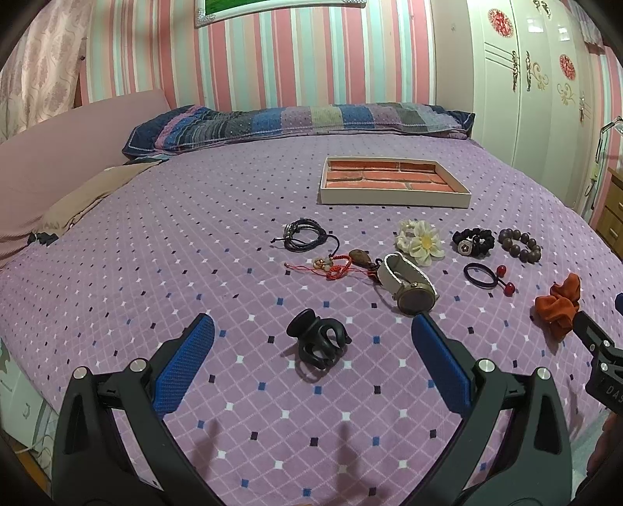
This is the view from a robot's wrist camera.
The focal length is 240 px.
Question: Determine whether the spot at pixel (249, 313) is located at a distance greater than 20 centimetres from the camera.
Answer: Yes

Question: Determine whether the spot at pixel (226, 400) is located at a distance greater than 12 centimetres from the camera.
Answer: Yes

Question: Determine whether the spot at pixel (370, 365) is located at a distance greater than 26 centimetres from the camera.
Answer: No

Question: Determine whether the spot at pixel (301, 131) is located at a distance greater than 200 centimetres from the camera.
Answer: No

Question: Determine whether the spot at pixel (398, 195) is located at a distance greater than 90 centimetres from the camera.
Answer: No

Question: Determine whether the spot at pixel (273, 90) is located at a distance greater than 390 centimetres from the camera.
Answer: No

